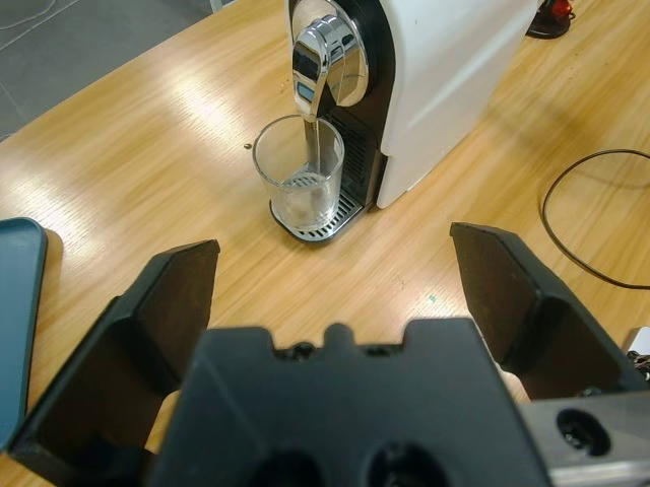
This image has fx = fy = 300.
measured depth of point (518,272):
8.2 centimetres
